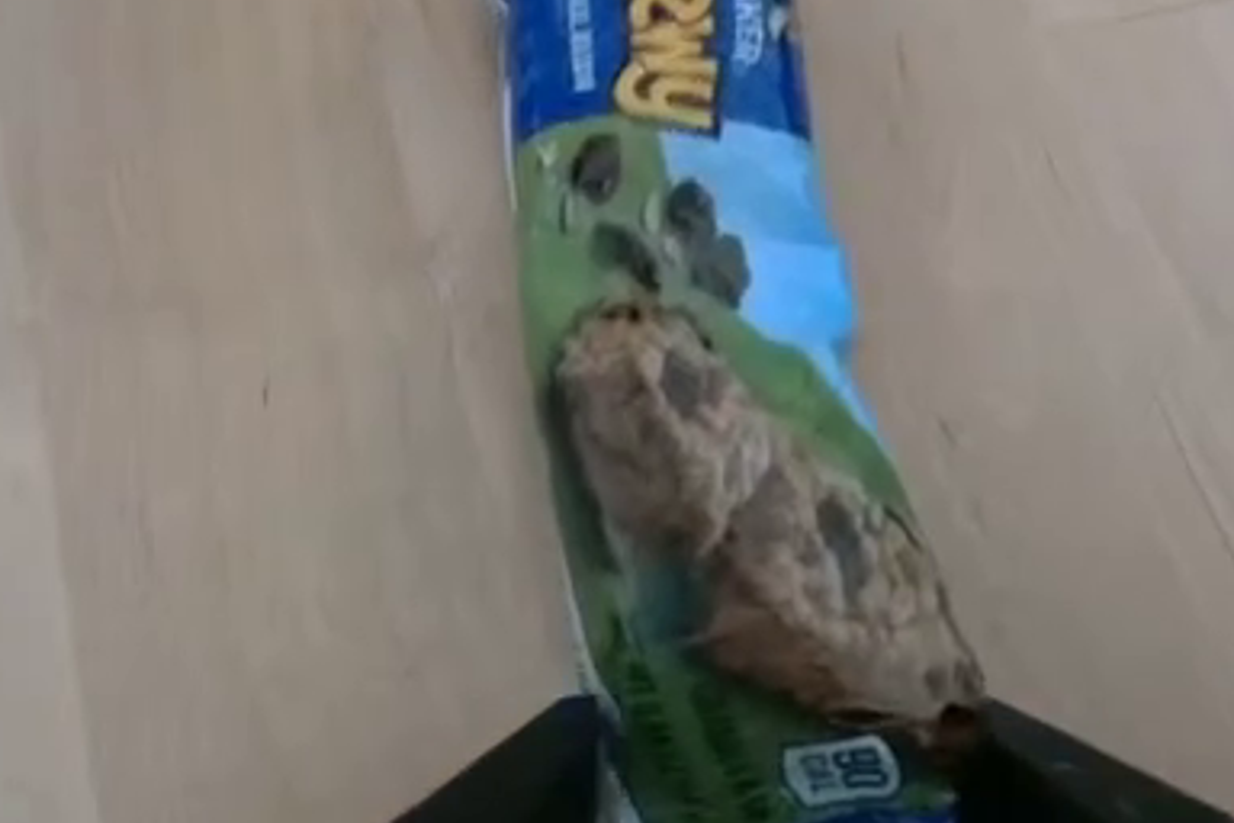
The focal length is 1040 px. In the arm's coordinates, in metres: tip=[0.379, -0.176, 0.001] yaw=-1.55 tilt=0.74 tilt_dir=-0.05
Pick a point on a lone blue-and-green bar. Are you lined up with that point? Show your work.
Lone blue-and-green bar: at (724, 458)
Going straight down, the gripper lands at: (777, 735)
Gap right in the image ≈ -0.008 m
Gap up in the image ≈ 0.021 m
Image right, in the arm's axes = (cos(yaw), sin(yaw)) = (cos(-1.55), sin(-1.55)) = (0.021, -1.000)
Image up, in the arm's axes = (-sin(yaw), cos(yaw)) = (1.000, 0.021)
Move = gap right * image right + gap up * image up = -0.008 * (0.021, -1.000) + 0.021 * (1.000, 0.021) = (0.021, 0.008) m
Target = tip + move = (0.379, -0.176) + (0.021, 0.008) = (0.400, -0.168) m
Length of the move = sqrt(0.021^2 + 0.008^2) = 0.022 m
Lined up (within 0.02 m)? 0.022 >= 0.02, so no
